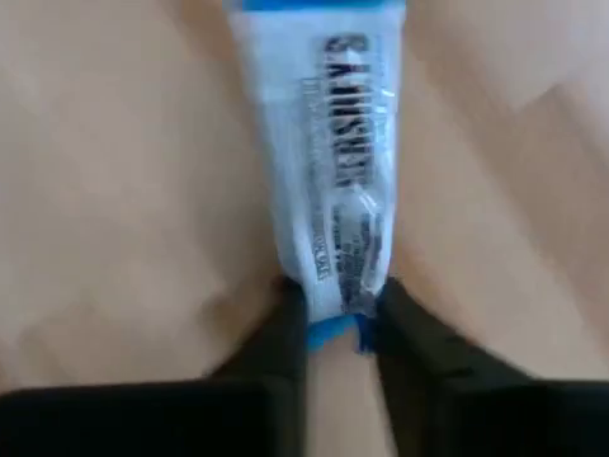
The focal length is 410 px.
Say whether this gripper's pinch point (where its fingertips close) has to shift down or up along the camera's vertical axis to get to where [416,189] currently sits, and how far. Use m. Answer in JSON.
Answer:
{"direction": "up", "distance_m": 0.028}

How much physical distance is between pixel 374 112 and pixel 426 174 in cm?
2.2

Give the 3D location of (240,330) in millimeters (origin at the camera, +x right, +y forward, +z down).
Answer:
(-16, 105, 26)

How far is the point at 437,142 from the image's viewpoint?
9.3 centimetres

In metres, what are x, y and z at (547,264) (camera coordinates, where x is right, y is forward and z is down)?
(0.059, 0.098, 0.009)

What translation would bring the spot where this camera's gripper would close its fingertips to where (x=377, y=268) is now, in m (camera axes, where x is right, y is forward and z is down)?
(0.004, -0.018, -0.010)

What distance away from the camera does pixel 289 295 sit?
95 millimetres

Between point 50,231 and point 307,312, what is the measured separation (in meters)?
0.066

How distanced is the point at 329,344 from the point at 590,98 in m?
0.083

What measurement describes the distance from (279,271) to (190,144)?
3.6cm

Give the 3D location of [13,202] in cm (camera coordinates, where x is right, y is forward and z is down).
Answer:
(-7.0, 10.0, -0.6)

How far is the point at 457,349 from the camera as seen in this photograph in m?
0.068

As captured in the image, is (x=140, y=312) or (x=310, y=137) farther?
(x=140, y=312)

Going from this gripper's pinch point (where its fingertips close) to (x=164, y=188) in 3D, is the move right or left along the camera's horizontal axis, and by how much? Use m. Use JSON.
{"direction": "left", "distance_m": 0.045}

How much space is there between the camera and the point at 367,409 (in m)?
0.108

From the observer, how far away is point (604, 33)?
8.7cm

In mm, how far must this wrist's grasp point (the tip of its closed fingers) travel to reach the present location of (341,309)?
16

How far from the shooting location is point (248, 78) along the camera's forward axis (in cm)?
9.0

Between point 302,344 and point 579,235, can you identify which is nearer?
point 302,344

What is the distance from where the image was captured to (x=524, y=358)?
0.340 ft

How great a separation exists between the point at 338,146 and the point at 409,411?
0.176 feet

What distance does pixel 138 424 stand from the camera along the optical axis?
0.118 ft

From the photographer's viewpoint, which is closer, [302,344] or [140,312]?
[302,344]

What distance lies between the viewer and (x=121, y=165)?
97 millimetres

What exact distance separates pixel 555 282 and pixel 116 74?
114mm
